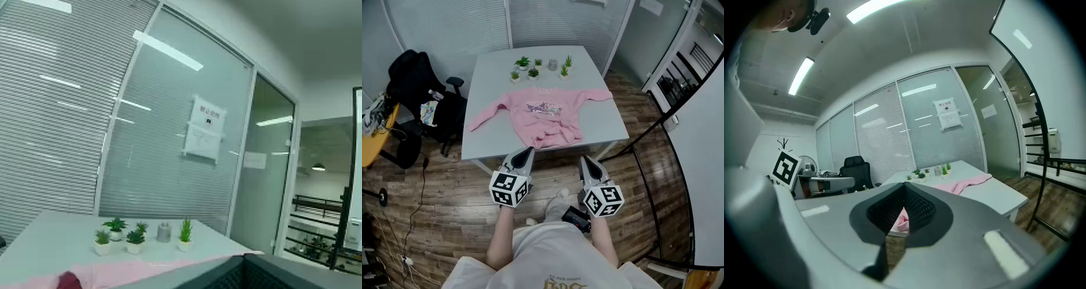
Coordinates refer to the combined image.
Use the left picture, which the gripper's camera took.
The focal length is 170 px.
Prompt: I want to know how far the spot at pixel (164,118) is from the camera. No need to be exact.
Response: 4 feet.

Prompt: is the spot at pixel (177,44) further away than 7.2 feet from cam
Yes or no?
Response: No.

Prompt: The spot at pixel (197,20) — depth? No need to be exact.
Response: 5 feet.

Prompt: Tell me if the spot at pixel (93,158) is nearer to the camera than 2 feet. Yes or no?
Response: No.

